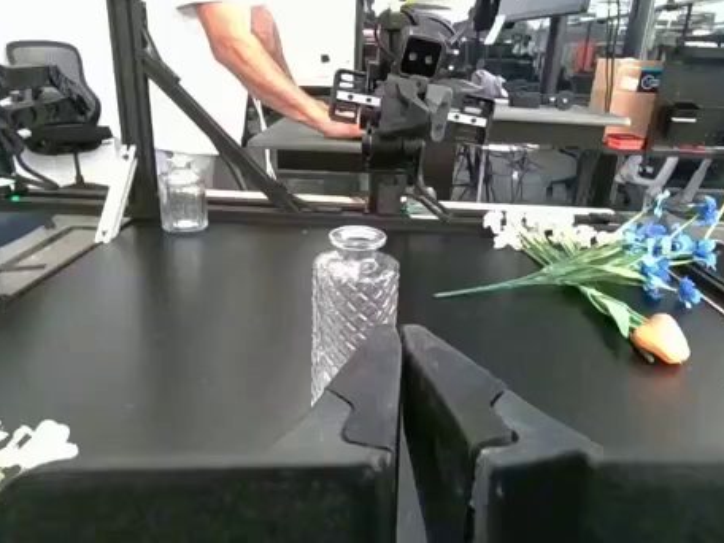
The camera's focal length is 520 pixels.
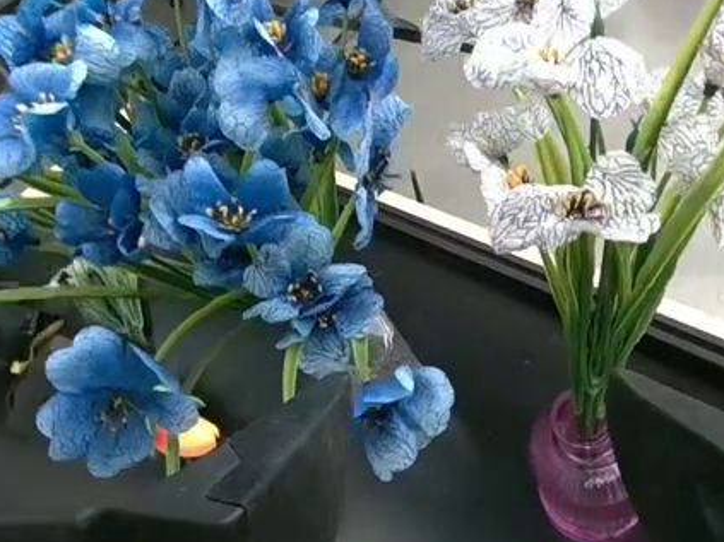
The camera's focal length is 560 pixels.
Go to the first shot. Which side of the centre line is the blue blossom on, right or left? Right.
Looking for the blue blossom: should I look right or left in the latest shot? Left.
